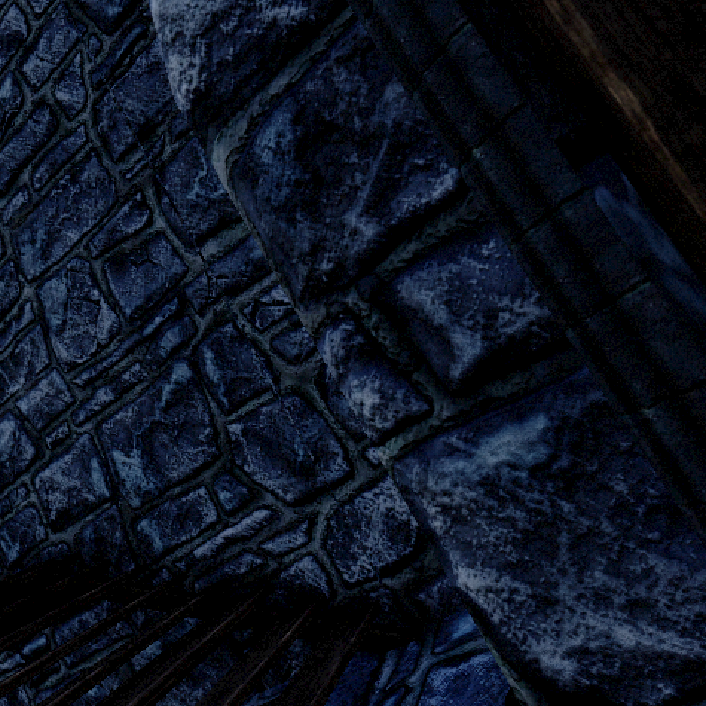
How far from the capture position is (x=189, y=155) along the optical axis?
11.7 feet

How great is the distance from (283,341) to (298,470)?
0.90 m

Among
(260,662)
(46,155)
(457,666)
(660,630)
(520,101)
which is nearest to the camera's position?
(520,101)

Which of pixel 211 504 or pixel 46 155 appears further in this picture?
pixel 46 155

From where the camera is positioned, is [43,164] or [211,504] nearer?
[211,504]

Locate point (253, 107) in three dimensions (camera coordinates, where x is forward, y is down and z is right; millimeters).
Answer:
(1522, -741, -306)

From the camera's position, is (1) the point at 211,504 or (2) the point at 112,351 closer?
(1) the point at 211,504

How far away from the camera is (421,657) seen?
2520 mm

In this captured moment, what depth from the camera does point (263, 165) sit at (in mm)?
1511

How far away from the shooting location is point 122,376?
149 inches

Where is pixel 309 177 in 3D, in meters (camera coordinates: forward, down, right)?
(1.45, -0.51, -0.13)

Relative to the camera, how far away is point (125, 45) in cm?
378

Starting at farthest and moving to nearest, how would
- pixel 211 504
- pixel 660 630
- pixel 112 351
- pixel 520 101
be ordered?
pixel 112 351, pixel 211 504, pixel 660 630, pixel 520 101

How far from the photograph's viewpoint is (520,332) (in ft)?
4.06

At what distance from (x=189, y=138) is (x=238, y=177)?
7.79 feet

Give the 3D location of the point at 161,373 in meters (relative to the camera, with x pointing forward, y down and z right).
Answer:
(3.64, 0.18, -1.48)

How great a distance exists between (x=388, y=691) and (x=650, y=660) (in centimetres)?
169

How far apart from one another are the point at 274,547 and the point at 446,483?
2385mm

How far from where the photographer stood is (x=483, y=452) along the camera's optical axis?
1.26m

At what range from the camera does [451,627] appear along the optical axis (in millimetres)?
2680

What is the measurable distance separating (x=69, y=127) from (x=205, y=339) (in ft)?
7.06

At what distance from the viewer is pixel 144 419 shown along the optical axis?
12.1 feet

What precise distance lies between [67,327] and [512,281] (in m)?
3.92
